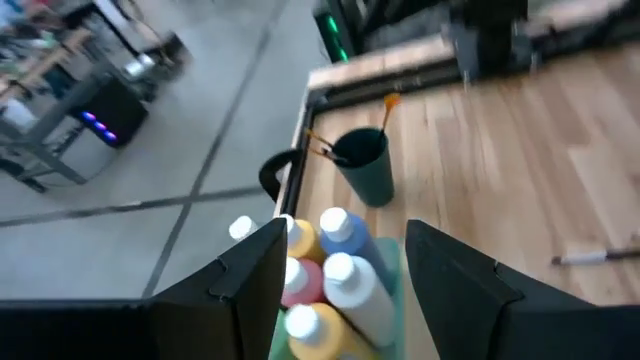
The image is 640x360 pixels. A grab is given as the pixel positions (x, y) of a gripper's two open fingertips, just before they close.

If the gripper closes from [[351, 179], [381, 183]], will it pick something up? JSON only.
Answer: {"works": false, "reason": "finger_hits_object"}

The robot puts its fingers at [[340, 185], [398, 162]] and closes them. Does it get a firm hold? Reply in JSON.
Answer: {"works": true}

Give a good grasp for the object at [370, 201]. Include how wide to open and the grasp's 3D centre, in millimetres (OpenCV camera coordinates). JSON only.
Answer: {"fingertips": [[340, 184], [398, 163]], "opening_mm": 86, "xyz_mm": [66, -12, 452]}

